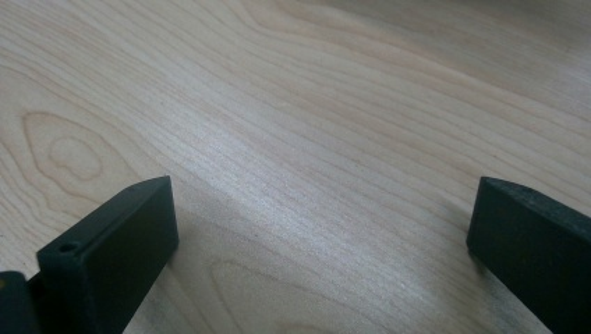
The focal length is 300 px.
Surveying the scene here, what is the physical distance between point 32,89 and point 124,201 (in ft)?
0.304

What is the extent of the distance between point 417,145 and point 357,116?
2.3 cm

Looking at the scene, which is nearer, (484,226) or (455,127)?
(484,226)

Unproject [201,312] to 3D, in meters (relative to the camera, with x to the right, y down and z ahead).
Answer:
(-0.025, 0.040, 0.082)

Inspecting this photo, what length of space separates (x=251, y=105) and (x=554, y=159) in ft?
0.352

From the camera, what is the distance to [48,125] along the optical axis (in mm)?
111

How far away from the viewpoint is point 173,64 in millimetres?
124

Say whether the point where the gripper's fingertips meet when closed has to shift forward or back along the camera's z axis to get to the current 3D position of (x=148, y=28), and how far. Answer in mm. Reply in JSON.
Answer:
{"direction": "forward", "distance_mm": 22}

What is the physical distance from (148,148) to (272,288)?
0.064 meters

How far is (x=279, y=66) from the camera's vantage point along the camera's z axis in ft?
0.403

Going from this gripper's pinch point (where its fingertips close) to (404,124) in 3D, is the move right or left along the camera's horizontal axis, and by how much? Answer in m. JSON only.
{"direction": "right", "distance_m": 0.031}

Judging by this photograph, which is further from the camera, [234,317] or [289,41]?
[289,41]

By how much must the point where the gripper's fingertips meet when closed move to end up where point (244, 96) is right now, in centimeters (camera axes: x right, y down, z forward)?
(-2.8, -3.3, 0.3)

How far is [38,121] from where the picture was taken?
112 mm

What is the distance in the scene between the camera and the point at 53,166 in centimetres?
10.3

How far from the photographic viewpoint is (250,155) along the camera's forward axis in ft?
0.341

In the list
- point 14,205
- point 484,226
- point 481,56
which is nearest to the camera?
point 484,226

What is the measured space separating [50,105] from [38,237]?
53mm

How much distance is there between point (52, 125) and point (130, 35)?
51mm

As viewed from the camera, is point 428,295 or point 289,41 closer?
point 428,295

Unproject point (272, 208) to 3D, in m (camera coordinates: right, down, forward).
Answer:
(-0.007, 0.013, 0.095)

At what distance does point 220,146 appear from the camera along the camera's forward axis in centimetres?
10.6

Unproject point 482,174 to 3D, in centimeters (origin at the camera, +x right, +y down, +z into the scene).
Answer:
(6.2, 0.3, 10.0)

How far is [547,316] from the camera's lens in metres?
0.061

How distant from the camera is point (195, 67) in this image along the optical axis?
12.3cm

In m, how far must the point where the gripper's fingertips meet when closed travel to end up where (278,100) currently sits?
0.035

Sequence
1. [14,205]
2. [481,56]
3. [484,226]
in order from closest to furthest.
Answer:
[484,226] → [14,205] → [481,56]
